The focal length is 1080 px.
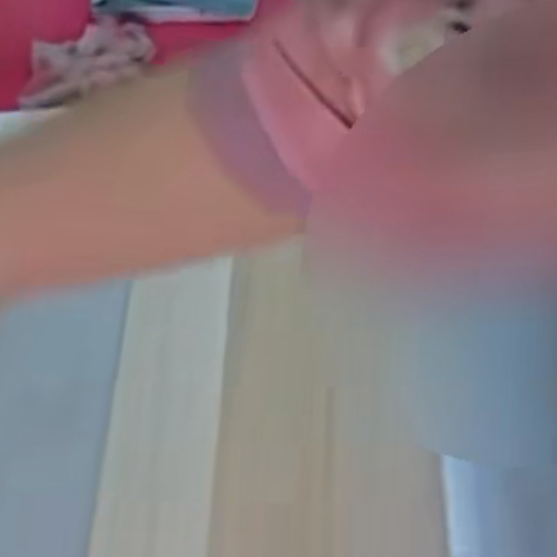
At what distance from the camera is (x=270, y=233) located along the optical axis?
40.8 centimetres

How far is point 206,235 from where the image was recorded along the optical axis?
0.40 meters

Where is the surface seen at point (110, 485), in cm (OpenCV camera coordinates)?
(-8.3, 10.2, 54.0)

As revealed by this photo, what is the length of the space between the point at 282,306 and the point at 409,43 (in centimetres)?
23.1

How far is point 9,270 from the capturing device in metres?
0.39

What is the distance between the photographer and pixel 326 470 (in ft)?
1.86

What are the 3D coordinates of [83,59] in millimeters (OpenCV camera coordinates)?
(-134, -150, 730)

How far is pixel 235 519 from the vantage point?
21.92 inches

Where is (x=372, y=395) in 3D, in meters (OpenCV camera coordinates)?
(0.049, 0.061, 0.569)

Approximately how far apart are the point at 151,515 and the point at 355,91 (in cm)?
28.1

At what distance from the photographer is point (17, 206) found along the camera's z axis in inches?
15.19

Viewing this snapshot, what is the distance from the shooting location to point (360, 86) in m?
0.34

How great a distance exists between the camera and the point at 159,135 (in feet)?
1.25

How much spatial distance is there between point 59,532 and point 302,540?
0.12 m

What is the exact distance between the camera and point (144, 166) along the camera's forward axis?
1.260ft
